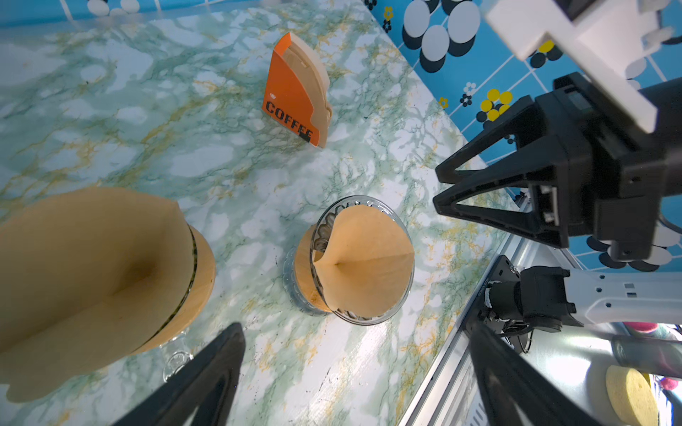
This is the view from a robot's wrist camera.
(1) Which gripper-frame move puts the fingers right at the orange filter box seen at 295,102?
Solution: 91 mm left, 44 mm up and 337 mm forward to get there.
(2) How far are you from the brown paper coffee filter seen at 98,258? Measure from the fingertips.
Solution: My estimate: 187 mm.
